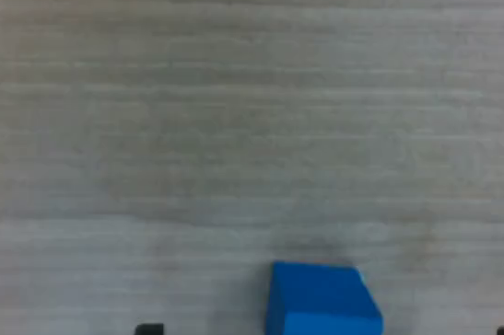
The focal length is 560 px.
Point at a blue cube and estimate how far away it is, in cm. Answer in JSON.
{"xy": [324, 317], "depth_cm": 14.3}
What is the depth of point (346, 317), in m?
0.143
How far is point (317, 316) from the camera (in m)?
0.143
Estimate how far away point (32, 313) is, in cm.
17.0
